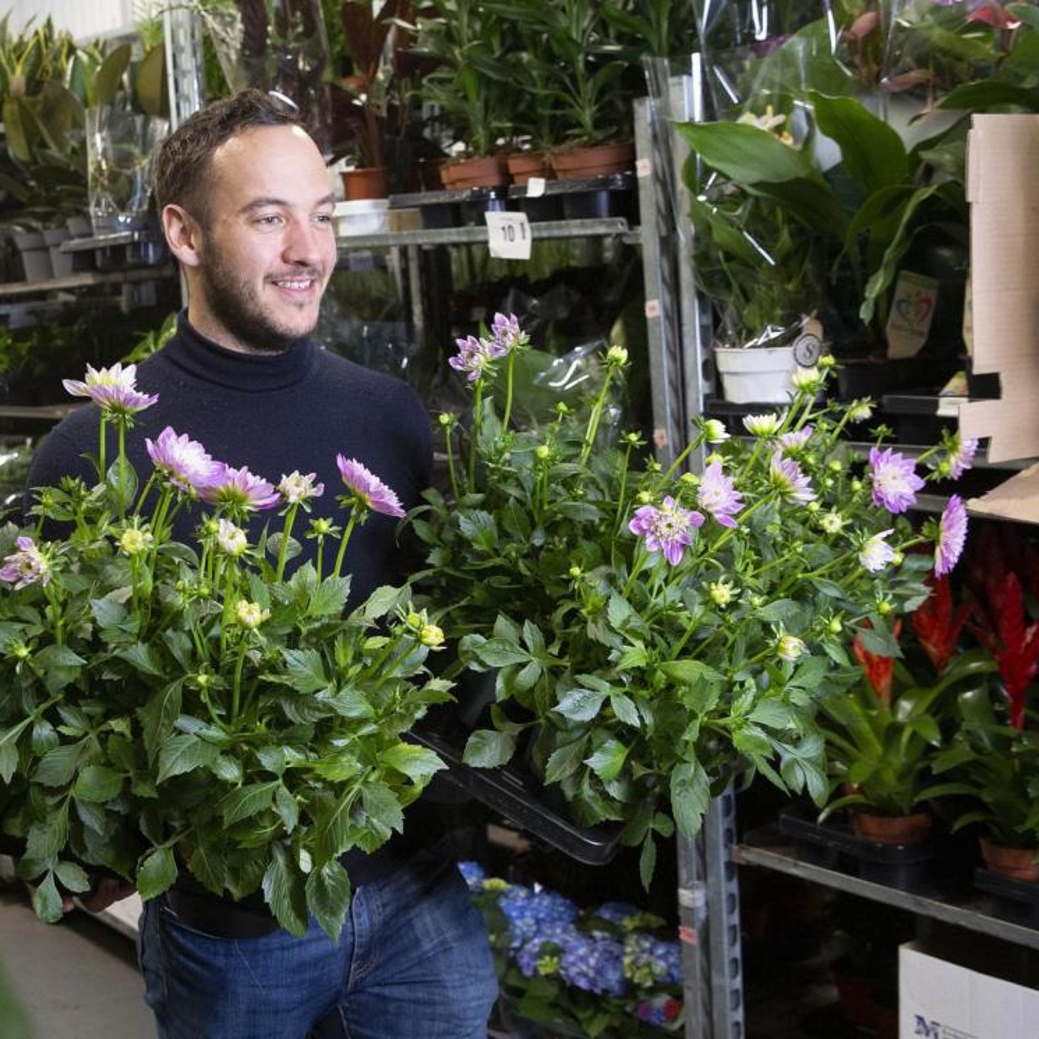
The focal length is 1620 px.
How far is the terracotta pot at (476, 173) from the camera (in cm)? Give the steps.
Opposite edges: (439, 175), (505, 170)
Actual span ≈ 11.3 cm
Span in the image = √((505 - 439)² + (175 - 170)²) = 66 px
Depth = focal length · actual span / span in the image = 1620 · 11.3 / 66 = 277.4 cm
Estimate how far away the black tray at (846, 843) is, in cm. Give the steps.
Opposite edges: (777, 829), (932, 866)
Actual span ≈ 22.6 cm
Span in the image = √((932 - 777)² + (866 - 829)²) = 159 px
Depth = focal length · actual span / span in the image = 1620 · 22.6 / 159 = 230.3 cm
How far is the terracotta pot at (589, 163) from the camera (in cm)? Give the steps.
Opposite edges: (549, 164), (631, 158)
Actual span ≈ 13.1 cm
Span in the image = √((631 - 549)² + (164 - 158)²) = 82 px
Depth = focal length · actual span / span in the image = 1620 · 13.1 / 82 = 258.8 cm
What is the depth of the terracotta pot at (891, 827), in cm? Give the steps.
Opposite edges: (851, 828), (930, 828)
Actual span ≈ 11.0 cm
Span in the image = 930 - 851 = 79 px
Depth = focal length · actual span / span in the image = 1620 · 11.0 / 79 = 225.6 cm
